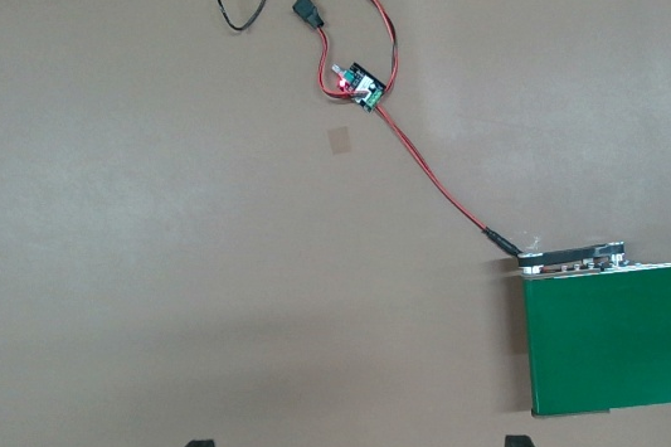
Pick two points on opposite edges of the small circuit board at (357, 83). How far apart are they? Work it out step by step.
Real size ≈ 6.5 cm
Edges: (335, 66), (378, 100)
Size in pixels = sqrt((378 - 335)^2 + (100 - 66)^2) = 55 px
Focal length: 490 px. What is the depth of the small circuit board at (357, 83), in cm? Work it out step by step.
Distance from the camera = focal length * real size / size in pixels = 490 * 6.5 / 55 = 57.9 cm
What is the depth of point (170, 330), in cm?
60.5
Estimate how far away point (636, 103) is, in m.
0.556
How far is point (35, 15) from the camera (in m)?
0.570
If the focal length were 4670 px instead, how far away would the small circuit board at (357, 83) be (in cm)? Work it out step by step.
Distance from the camera = focal length * real size / size in pixels = 4670 * 6.5 / 55 = 551.9 cm
